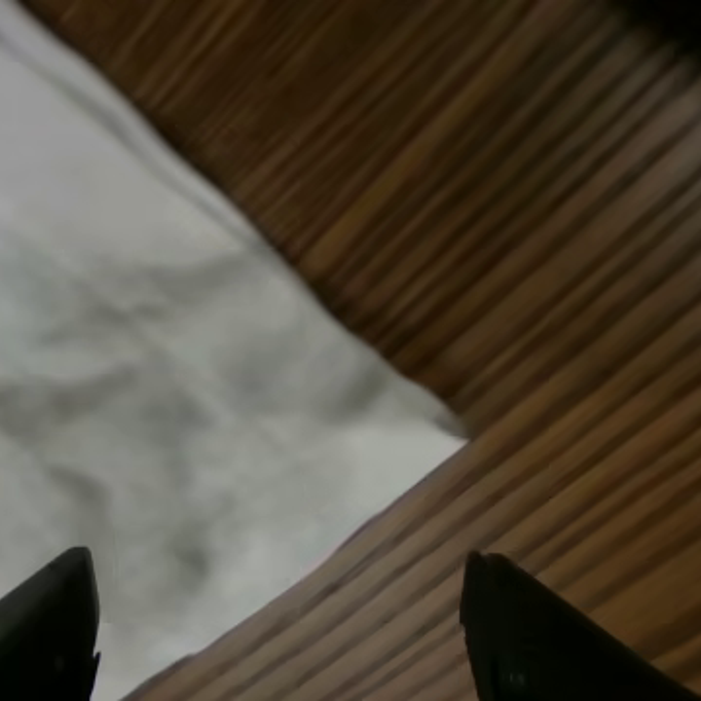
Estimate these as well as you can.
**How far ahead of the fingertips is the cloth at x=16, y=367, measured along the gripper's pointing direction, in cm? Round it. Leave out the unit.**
4

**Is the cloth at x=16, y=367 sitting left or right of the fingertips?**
left

